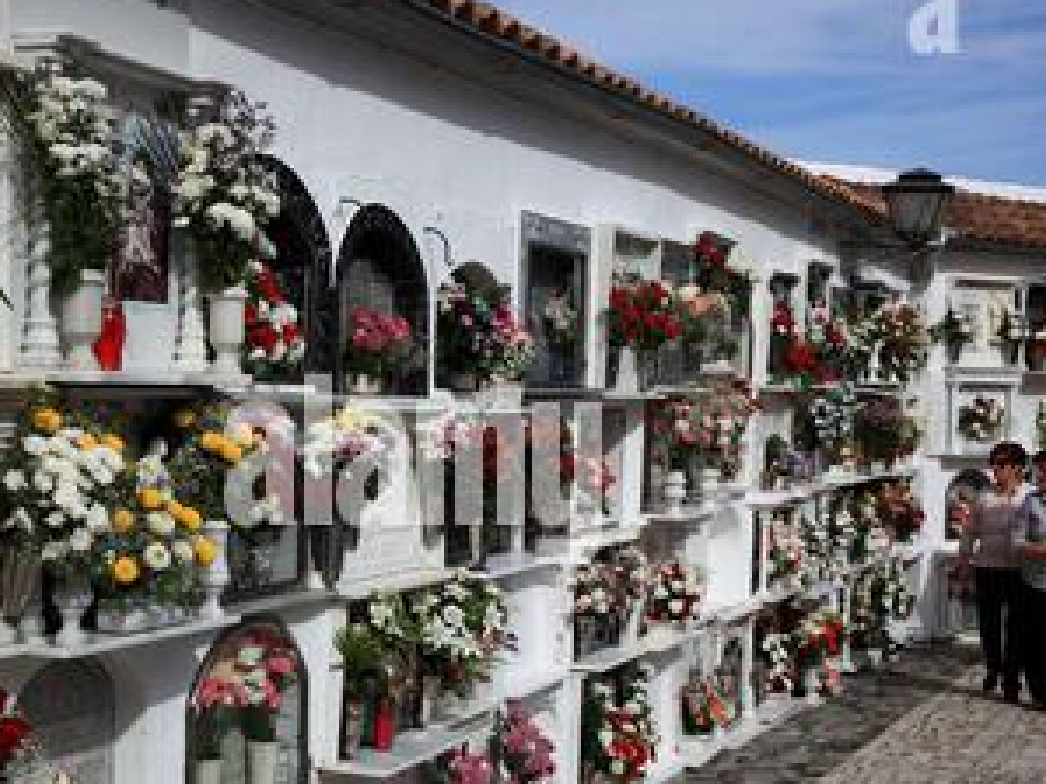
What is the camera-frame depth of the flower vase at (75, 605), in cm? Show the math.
Edges: (76, 574), (67, 646)
Physical size across the line of sight: about 23.3 cm
Apparent size = sqrt((76 - 67)^2 + (646 - 574)^2) = 73 px
Focal length: about 1570 px
Distance = focal length * physical size / apparent size = 1570 * 23.3 / 73 = 501.1 cm
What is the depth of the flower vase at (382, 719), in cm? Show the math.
Edges: (383, 694), (383, 751)
Physical size across the line of sight: about 25.7 cm
Apparent size = 751 - 694 = 57 px
Distance = focal length * physical size / apparent size = 1570 * 25.7 / 57 = 707.9 cm
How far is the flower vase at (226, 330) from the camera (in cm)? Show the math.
Edges: (226, 289), (226, 374)
Physical size across the line of sight: about 32.0 cm
Apparent size = 374 - 289 = 85 px
Distance = focal length * physical size / apparent size = 1570 * 32.0 / 85 = 591.1 cm
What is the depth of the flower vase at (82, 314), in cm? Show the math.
Edges: (86, 270), (76, 371)
Physical size across the line of sight: about 33.3 cm
Apparent size = sqrt((86 - 76)^2 + (371 - 270)^2) = 101 px
Distance = focal length * physical size / apparent size = 1570 * 33.3 / 101 = 517.6 cm
